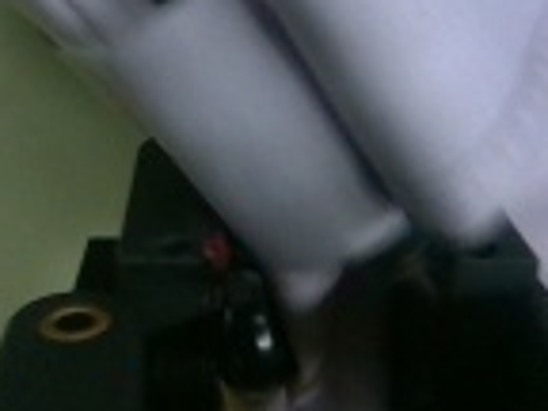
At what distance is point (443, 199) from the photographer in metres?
0.08

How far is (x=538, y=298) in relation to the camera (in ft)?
0.25

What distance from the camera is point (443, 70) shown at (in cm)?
8.0

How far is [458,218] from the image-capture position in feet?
0.27

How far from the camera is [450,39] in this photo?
0.08 m

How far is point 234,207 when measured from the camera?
0.278ft

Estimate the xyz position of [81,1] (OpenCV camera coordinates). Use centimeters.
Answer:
(-1.9, -2.0, 7.9)

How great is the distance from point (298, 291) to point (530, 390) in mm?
25

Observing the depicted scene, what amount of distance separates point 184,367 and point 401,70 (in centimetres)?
3.4

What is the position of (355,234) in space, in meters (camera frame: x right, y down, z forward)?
(0.008, 0.003, 0.085)

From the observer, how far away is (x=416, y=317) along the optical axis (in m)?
0.08

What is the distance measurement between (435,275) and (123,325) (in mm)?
30

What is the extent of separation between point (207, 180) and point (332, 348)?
2.2cm

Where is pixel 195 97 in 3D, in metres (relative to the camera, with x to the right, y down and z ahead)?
(-0.008, -0.011, 0.081)

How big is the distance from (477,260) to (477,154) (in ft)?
0.03

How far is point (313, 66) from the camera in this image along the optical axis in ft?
0.26

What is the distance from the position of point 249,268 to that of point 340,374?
0.01m

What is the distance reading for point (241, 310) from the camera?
8.5cm
